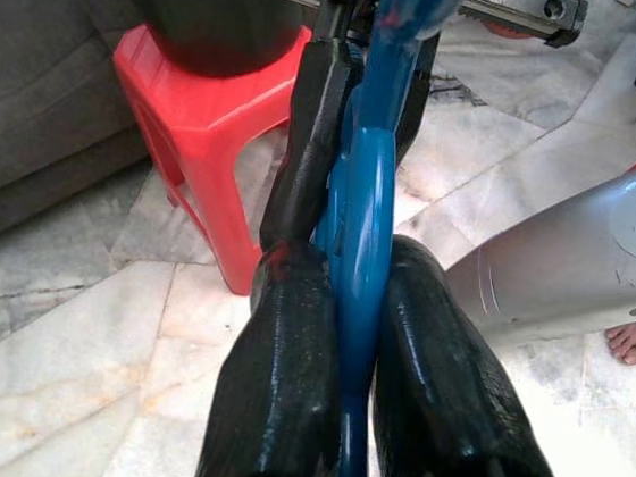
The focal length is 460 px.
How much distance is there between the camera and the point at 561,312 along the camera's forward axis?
0.921 ft

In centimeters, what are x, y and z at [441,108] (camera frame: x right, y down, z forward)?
(28.6, -30.2, 107.5)

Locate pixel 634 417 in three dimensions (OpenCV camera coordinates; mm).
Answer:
(533, 302, 789)

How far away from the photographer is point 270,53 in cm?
69.0

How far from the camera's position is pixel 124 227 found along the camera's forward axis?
100.6 cm

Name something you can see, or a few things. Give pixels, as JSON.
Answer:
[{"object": "blue hanger", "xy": [358, 222]}]

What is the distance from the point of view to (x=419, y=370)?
2.43 inches

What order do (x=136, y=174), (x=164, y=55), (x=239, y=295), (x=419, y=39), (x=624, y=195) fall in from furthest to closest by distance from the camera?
(x=136, y=174) → (x=239, y=295) → (x=164, y=55) → (x=624, y=195) → (x=419, y=39)

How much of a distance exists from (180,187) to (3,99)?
0.339 meters

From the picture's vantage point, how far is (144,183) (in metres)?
1.051

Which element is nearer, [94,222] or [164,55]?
[164,55]

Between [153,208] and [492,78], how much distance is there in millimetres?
843

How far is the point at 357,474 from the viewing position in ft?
0.244

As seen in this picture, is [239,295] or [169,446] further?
[239,295]

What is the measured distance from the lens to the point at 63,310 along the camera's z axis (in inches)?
36.87

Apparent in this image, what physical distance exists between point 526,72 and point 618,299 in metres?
1.012

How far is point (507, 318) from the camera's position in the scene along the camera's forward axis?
31.5cm

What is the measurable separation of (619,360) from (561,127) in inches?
19.89
